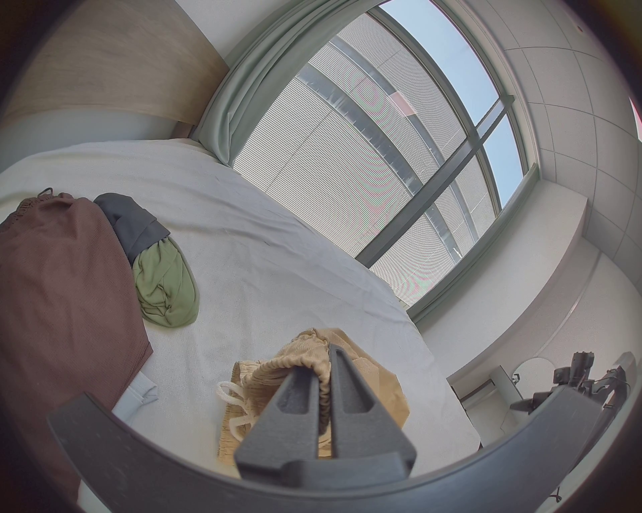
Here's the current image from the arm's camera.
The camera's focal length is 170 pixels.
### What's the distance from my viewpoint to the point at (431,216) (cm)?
about 137.7cm

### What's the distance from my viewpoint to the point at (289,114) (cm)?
about 88.3cm

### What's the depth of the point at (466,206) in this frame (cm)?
about 139.9cm

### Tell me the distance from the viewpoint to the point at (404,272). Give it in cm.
about 164.3cm

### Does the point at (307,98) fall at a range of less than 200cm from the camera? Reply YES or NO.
YES

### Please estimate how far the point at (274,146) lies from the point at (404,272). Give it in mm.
about 1577mm

